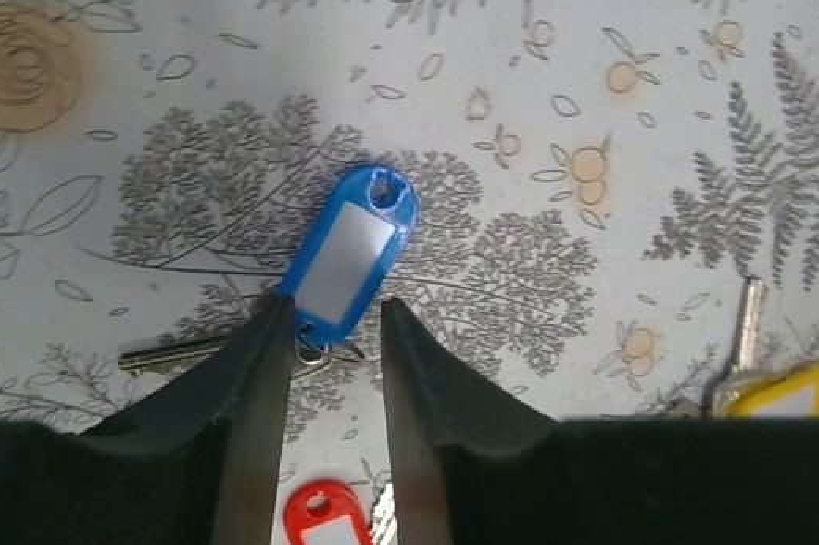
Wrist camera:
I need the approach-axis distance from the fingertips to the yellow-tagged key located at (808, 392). 0.6 cm
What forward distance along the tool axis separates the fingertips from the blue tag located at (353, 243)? 1.2 cm
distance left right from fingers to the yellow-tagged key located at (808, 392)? Right by 15.7 cm
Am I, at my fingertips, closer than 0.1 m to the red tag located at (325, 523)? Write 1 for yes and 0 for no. 1
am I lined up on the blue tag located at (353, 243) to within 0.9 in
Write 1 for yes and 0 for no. 1
